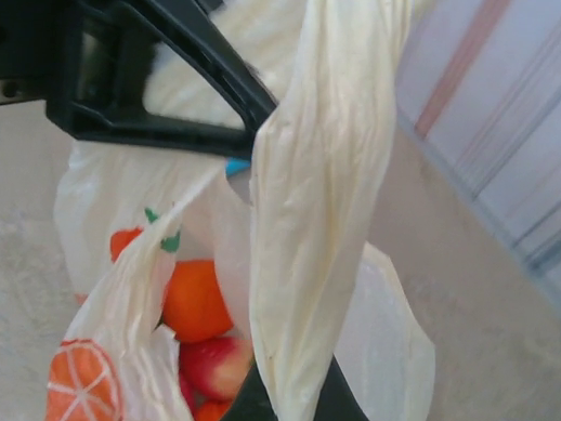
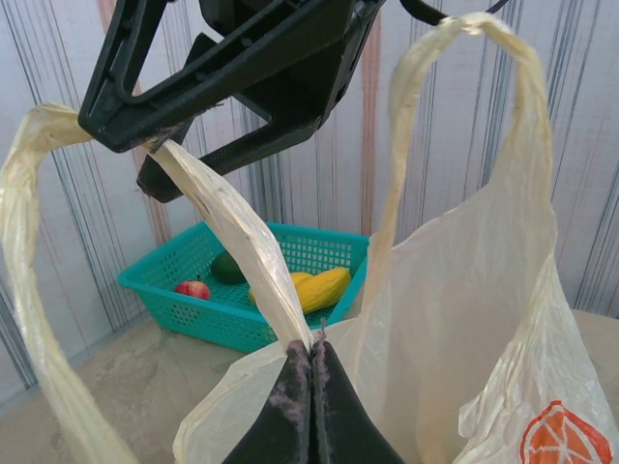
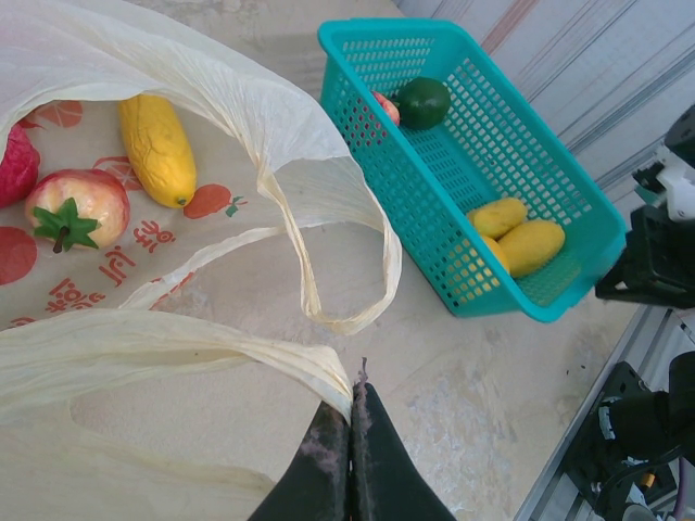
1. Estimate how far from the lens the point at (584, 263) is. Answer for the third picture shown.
43 cm or so.
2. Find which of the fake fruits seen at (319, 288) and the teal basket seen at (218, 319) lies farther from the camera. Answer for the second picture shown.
The fake fruits.
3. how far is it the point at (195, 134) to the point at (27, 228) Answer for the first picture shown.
41 cm
